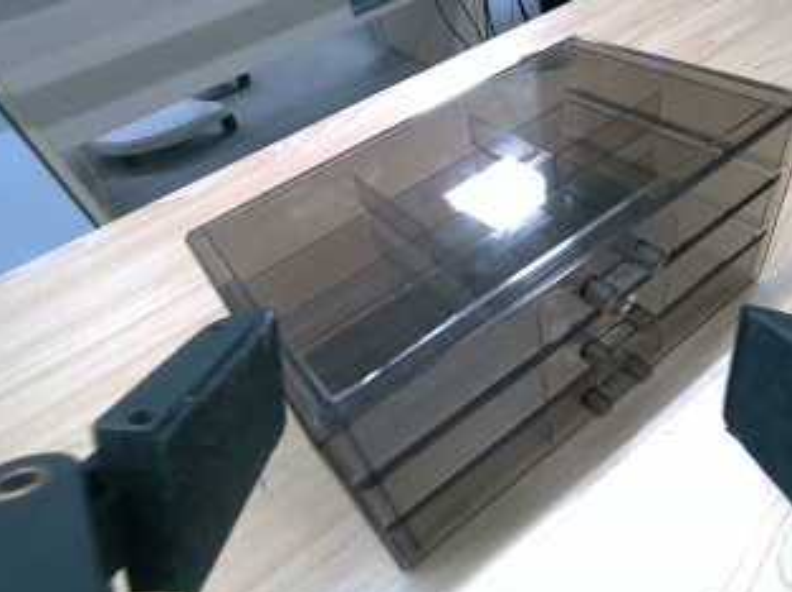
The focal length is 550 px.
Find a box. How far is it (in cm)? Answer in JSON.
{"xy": [487, 264], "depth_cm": 19.7}
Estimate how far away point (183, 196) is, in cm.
45.3
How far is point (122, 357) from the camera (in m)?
0.333
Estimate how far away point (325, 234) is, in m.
0.264
